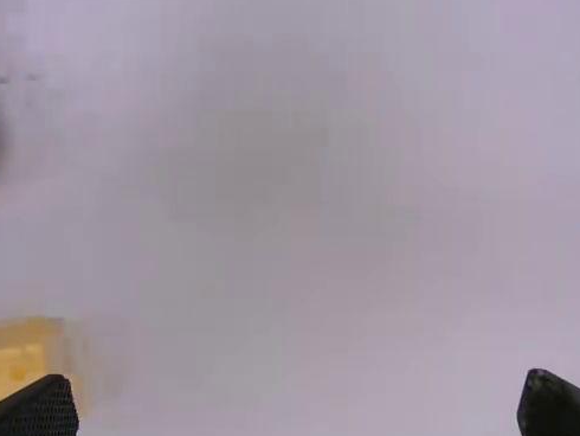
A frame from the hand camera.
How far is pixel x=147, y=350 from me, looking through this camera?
0.198 meters

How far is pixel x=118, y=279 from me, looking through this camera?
0.186 meters

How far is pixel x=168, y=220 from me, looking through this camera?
0.182 meters

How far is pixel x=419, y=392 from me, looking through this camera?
0.237 meters

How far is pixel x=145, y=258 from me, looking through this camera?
0.185 meters

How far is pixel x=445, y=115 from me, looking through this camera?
0.192 meters

